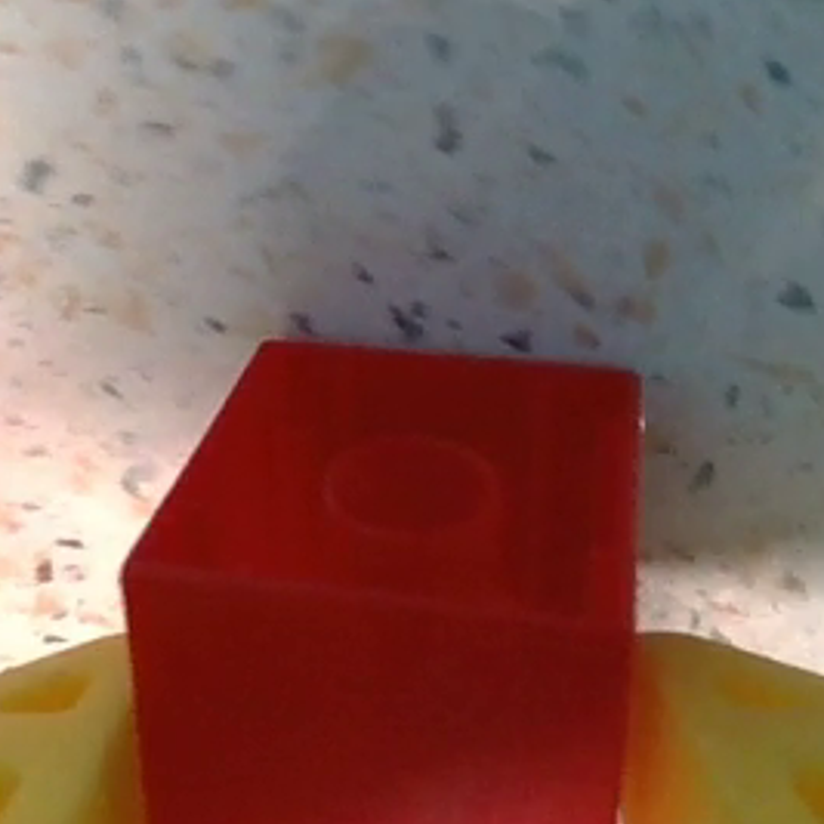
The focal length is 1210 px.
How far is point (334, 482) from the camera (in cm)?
8.5
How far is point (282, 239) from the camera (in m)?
0.101
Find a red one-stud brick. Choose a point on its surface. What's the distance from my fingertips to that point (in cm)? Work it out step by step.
Where the fingertips would meet: at (396, 692), depth: about 9.3 cm
Red one-stud brick: at (378, 578), depth: about 7.5 cm
Forward = object depth - fingertip depth = 7.5 - 9.3 = -1.8 cm
Right of the fingertips: about -0.1 cm
Down from the fingertips: about -1.4 cm
Straight-line distance = sqrt(forward^2 + right^2 + down^2) = sqrt((-1.8)^2 + (-0.1)^2 + (-1.4)^2) = 2.3 cm
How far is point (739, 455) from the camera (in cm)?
9.9
